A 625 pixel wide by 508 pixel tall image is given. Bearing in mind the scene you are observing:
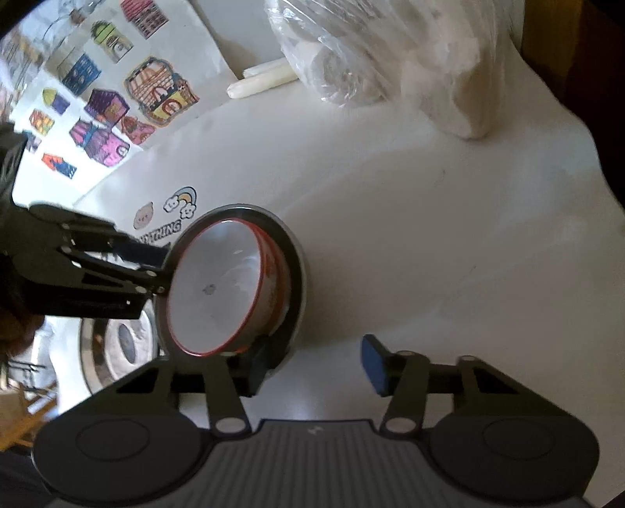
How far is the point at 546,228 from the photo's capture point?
164 mm

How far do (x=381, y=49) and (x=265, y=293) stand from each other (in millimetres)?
211

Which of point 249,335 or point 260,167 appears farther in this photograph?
point 260,167

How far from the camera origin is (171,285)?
170 millimetres

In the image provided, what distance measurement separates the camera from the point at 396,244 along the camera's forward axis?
20.3cm

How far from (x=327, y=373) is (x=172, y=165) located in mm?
314

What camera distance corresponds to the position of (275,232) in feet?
0.510

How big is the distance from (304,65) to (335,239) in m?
0.164

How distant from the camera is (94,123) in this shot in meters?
0.290

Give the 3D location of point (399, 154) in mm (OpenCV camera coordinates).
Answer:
(70, -95, 223)

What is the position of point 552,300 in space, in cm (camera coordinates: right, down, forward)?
(16.5, 2.3, 15.0)

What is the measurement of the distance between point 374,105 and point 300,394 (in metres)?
0.263

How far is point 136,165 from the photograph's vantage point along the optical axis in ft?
1.197

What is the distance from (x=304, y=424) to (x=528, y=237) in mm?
201

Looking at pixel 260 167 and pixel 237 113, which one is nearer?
pixel 260 167

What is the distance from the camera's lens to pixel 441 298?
0.596ft

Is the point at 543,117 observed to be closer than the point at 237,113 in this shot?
Yes

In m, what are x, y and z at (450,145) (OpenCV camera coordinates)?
(0.113, -0.101, 0.208)

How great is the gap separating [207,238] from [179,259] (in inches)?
1.06

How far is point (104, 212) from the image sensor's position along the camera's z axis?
14.42 inches

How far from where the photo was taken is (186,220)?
285mm

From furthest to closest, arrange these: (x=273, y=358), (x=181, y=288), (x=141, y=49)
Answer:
1. (x=141, y=49)
2. (x=181, y=288)
3. (x=273, y=358)

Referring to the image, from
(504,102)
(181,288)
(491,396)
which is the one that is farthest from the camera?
(504,102)
